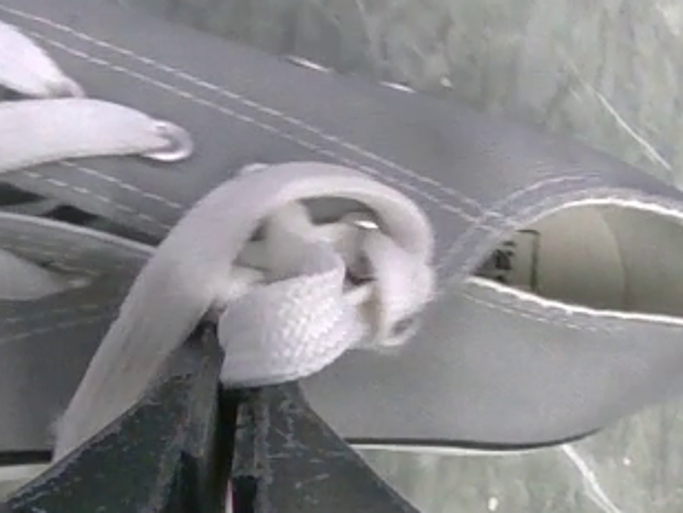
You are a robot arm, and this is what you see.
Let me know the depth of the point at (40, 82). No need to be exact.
13 centimeters from the camera.
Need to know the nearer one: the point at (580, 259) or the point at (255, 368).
The point at (255, 368) is in front.
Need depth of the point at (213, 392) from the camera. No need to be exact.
About 11 centimeters from the camera.
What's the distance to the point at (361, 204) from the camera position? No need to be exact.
13 centimeters from the camera.
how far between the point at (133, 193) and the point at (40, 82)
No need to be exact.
Roughly 2 centimeters in a straight line.
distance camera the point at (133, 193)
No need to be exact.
It's 13 centimeters away.
